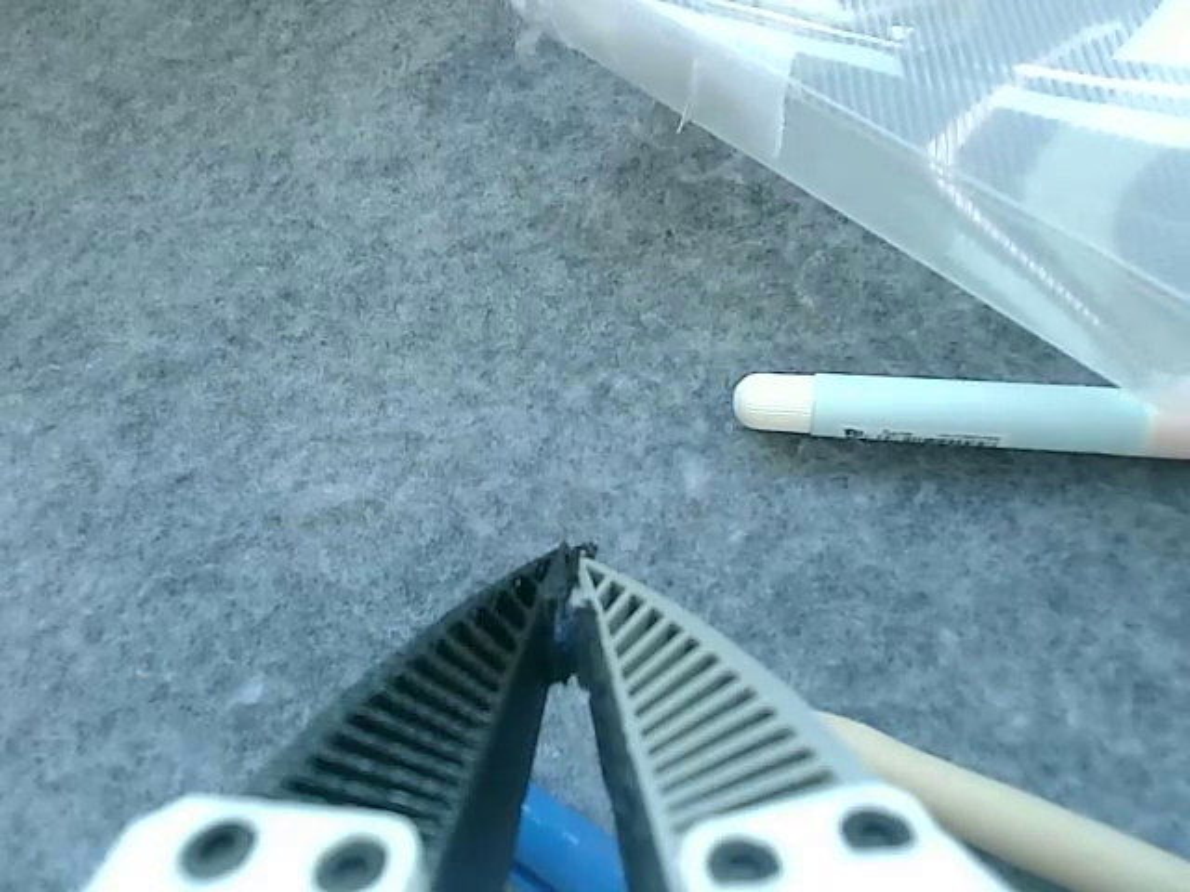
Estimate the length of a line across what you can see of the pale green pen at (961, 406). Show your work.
True span ≈ 1.3 cm
Edges: (960, 444), (963, 381)
Apparent span = √((963 − 960)² + (444 − 381)²) = 63 px
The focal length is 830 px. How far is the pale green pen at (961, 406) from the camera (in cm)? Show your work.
Depth = focal length × true span / apparent span = 830 × 1.3 / 63 = 17.1 cm
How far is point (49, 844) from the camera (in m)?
0.172
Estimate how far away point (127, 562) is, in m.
0.196
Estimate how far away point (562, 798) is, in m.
0.159
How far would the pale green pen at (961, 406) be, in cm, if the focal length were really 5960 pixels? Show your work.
Depth = focal length × true span / apparent span = 5960 × 1.3 / 63 = 123.0 cm
